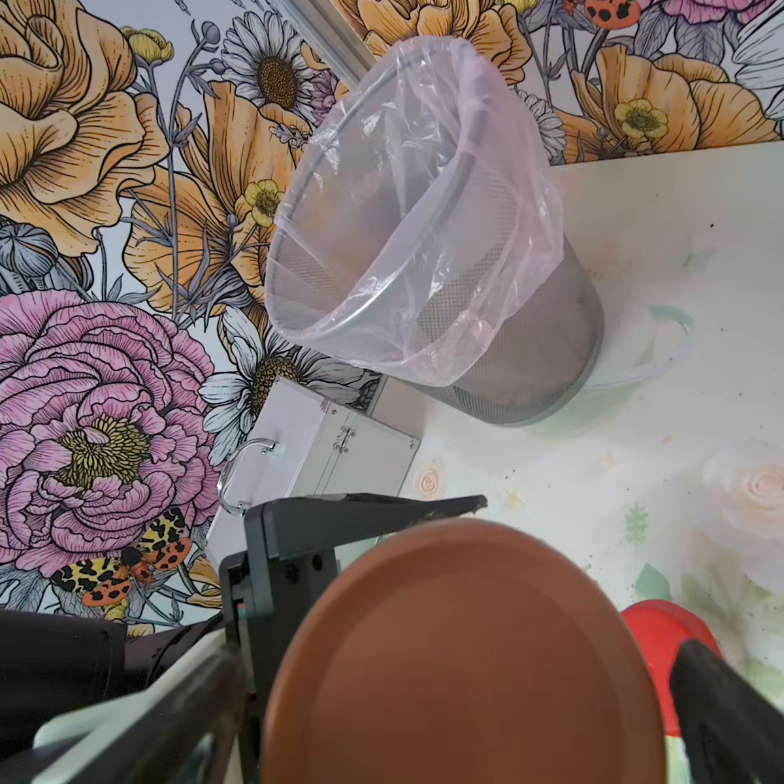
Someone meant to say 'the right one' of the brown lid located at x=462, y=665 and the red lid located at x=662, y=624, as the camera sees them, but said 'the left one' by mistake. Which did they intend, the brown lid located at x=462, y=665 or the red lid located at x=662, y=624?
The red lid.

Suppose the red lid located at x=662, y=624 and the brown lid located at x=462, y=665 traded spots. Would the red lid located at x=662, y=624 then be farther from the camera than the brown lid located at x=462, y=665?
No.

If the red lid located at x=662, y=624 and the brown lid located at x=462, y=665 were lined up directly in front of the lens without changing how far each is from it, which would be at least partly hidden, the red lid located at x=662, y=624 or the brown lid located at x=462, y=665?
The red lid.

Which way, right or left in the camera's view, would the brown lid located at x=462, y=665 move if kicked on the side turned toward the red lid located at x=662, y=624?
Left.

